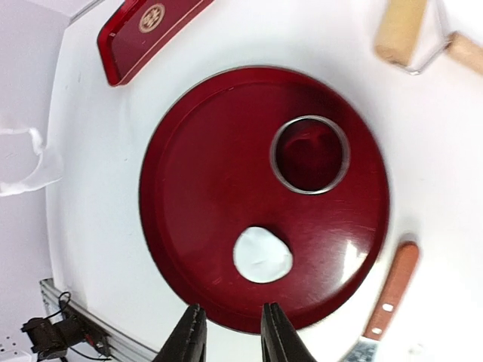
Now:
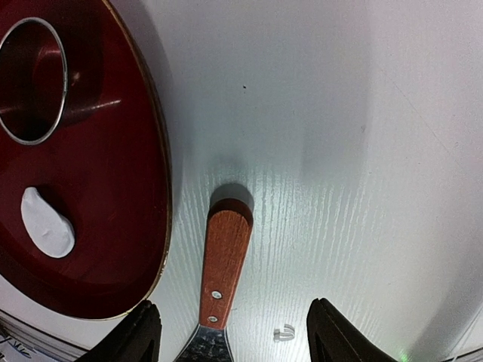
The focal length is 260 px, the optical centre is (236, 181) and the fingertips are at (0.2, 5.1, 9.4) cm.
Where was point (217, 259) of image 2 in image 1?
[399, 278]
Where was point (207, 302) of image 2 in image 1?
[379, 314]
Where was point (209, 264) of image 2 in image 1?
[392, 283]
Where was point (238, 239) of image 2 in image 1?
[414, 266]
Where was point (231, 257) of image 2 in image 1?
[407, 278]
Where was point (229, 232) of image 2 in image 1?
[411, 260]
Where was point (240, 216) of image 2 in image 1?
[418, 249]
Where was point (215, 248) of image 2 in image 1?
[400, 271]
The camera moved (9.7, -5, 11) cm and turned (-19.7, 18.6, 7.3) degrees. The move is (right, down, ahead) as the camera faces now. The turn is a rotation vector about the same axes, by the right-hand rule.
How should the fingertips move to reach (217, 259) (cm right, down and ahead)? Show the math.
In image 1: (399, 278)
Lens distortion: too large to triangulate
Depth ≈ 15.1 cm
Right of the camera = (x - centre x) × depth / focal length = (217 - 236) × 15.1 / 260 = -1.1 cm
Down from the camera = (y - centre y) × depth / focal length = (259 - 181) × 15.1 / 260 = 4.5 cm
From the fingertips = (right, down, depth) - fingertips = (-1.1, 4.5, 15.1) - (0.2, 5.1, 9.4) = (-1.3, -0.6, 5.7) cm
Between the fingers? no
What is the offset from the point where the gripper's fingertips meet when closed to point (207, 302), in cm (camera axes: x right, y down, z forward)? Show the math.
In image 1: (379, 314)
Lens distortion: too large to triangulate
Depth ≈ 17.0 cm
Right of the camera ≈ -2.0 cm
Down from the camera ≈ 8.5 cm
From the fingertips = (right, down, depth) - fingertips = (-2.0, 8.5, 17.0) - (0.2, 5.1, 9.4) = (-2.2, 3.4, 7.6) cm
Between the fingers? no
